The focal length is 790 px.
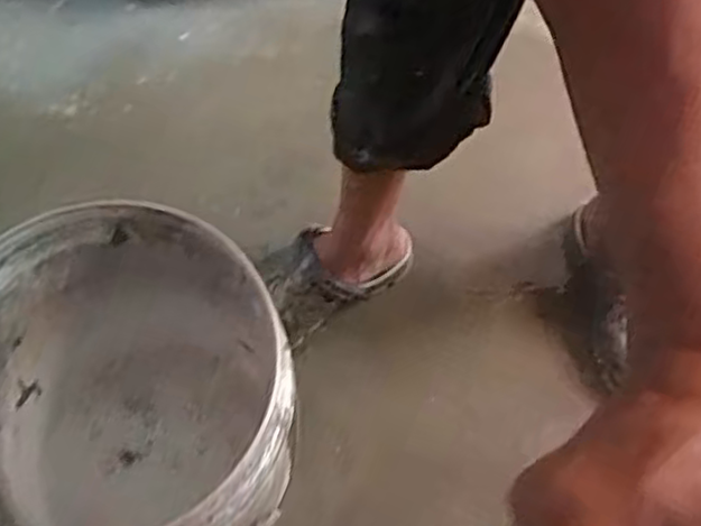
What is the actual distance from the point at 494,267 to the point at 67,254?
0.534 meters

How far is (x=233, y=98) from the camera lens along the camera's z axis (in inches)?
45.21

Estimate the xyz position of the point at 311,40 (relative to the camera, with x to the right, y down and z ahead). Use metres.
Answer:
(-0.058, -0.322, 1.167)

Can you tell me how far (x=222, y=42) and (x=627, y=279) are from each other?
1.009 meters

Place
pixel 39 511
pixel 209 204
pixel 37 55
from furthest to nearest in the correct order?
pixel 37 55 > pixel 209 204 > pixel 39 511

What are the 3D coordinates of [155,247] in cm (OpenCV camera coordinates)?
(-17.7, -1.4, 71.6)

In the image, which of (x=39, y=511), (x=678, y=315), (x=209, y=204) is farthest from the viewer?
(x=209, y=204)

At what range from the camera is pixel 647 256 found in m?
0.266

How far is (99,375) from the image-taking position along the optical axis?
877mm

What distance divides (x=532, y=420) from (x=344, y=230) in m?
0.302

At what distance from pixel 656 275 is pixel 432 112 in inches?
19.94

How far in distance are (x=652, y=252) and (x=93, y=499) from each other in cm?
71.9

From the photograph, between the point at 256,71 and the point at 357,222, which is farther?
the point at 256,71

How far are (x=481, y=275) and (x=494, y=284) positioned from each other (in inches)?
0.76

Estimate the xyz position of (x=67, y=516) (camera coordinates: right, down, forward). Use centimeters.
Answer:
(-29.7, 26.6, 81.5)

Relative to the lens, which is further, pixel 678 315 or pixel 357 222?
pixel 357 222

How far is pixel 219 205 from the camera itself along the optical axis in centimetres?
108.4

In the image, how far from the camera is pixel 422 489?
891 mm

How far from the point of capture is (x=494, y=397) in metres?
0.924

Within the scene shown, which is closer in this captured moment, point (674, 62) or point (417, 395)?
point (674, 62)

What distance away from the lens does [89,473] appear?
83.9 centimetres

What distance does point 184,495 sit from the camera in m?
0.817

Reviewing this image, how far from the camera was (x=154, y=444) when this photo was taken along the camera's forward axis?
857 mm
